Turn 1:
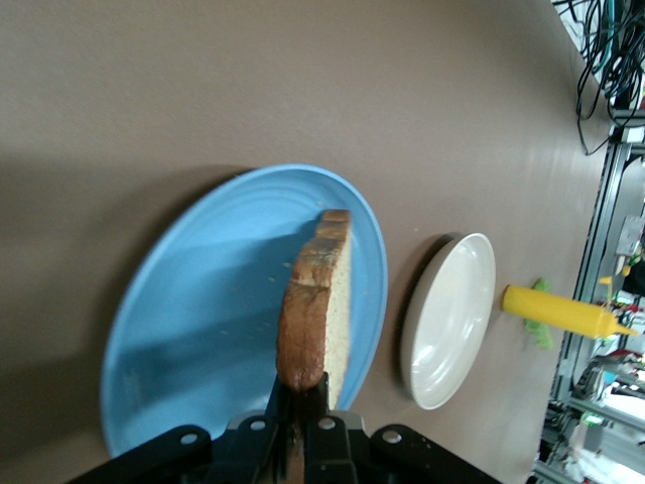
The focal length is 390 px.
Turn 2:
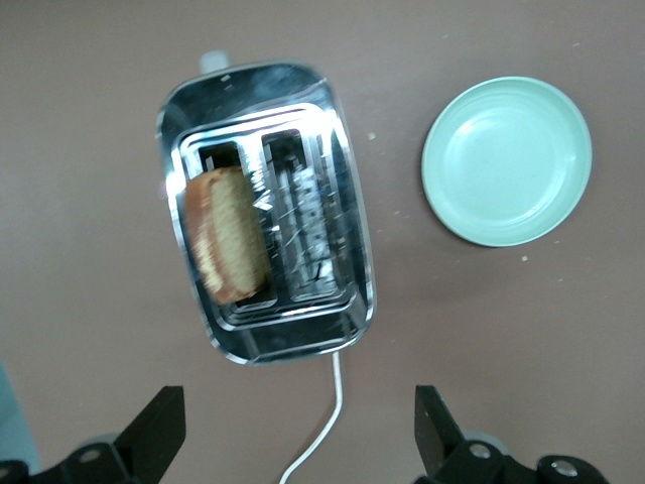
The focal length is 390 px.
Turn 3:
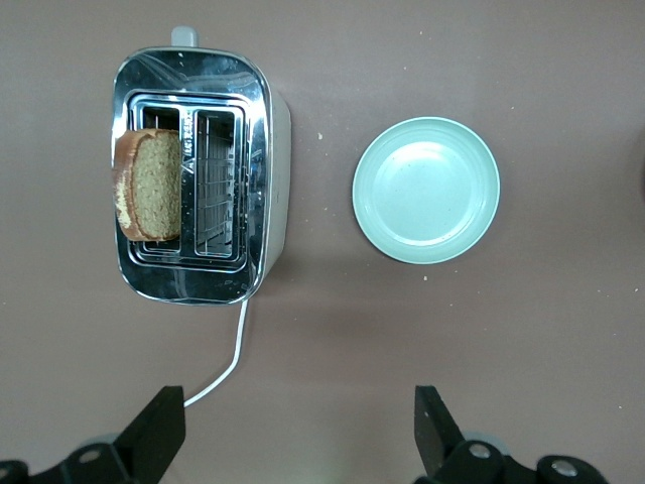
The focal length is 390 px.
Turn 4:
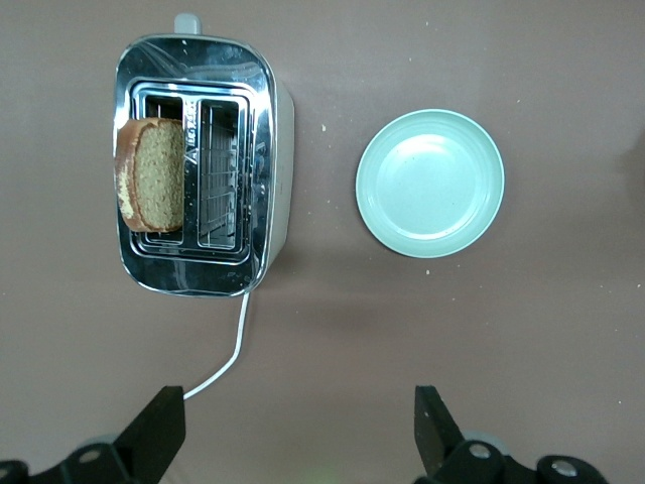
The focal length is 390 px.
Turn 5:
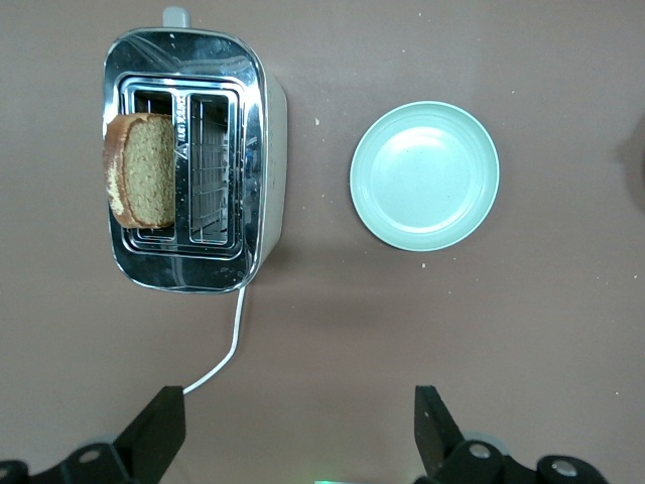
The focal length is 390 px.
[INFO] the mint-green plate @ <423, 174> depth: 54 cm
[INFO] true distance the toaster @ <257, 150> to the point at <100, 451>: 30 cm
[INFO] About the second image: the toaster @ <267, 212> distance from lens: 32 cm
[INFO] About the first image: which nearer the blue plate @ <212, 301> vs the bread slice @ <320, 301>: The bread slice
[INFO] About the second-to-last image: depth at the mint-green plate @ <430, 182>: 54 cm
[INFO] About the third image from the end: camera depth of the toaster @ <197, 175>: 37 cm
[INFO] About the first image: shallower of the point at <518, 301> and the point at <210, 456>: The point at <210, 456>
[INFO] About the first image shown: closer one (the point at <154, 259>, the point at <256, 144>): The point at <154, 259>
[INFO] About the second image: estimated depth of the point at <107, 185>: 50 cm
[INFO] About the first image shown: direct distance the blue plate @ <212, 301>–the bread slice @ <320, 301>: 9 cm
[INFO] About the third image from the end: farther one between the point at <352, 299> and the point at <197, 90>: The point at <352, 299>
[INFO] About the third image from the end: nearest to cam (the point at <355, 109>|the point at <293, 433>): The point at <355, 109>
